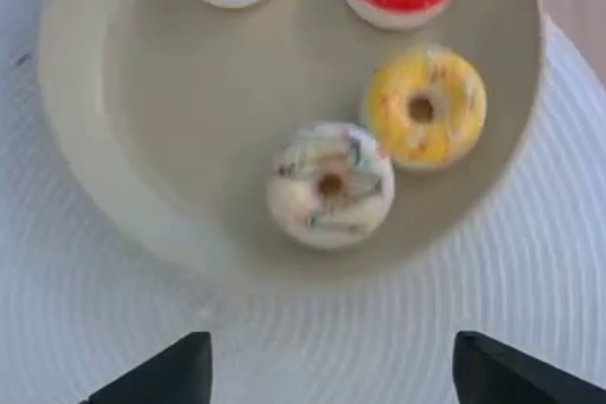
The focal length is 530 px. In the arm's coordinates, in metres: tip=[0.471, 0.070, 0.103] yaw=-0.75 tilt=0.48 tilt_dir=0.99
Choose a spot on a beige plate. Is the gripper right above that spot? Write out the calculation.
Beige plate: at (106, 96)
Where the gripper would land: (345, 349)
Error right in the image ≈ -0.100 m
Error up in the image ≈ 0.105 m
Image right, in the arm's axes = (cos(yaw), sin(yaw)) = (cos(-0.75), sin(-0.75)) = (0.732, -0.682)
Image up, in the arm's axes = (-sin(yaw), cos(yaw)) = (0.682, 0.732)
Move = error right × image right + error up × image up = -0.100 × (0.732, -0.682) + 0.105 × (0.682, 0.732) = (-0.002, 0.145) m
Goal = tip + move = (0.471, 0.070) + (-0.002, 0.145) = (0.469, 0.215) m
Length of the move = √((-0.002)² + 0.145²) = 0.145 m
Lined up (within 0.02 m)? 0.145 ≥ 0.02, so no
